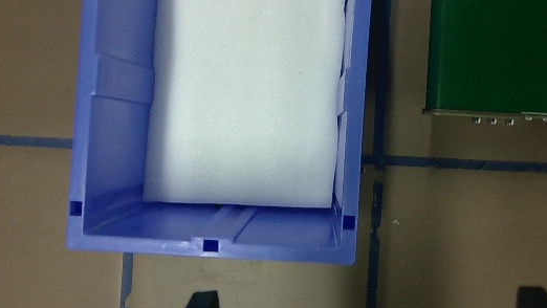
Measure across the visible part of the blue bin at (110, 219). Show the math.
True span ≈ 19.9 cm
Edges: (81, 53), (365, 70)
Apparent span = √((365 − 81)² + (70 − 53)²) = 285 px
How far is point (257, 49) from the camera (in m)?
0.447
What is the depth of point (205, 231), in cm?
35.7
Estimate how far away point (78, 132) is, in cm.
33.9
